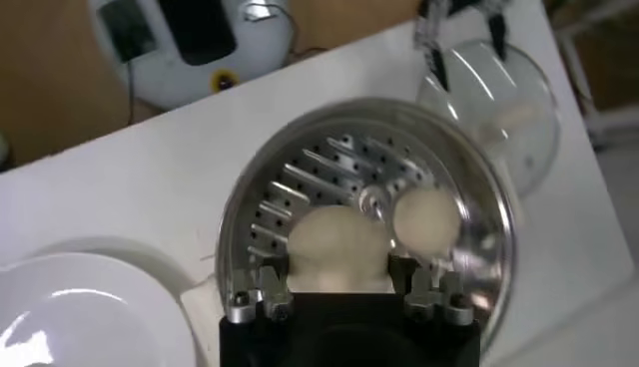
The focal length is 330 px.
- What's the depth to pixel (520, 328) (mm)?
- 581 mm
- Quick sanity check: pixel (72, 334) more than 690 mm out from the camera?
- nope
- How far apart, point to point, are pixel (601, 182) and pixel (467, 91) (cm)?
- 32.4 cm
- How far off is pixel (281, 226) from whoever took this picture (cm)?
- 35.9 cm
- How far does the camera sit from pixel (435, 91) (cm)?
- 55.4 cm
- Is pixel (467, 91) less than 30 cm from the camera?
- nope
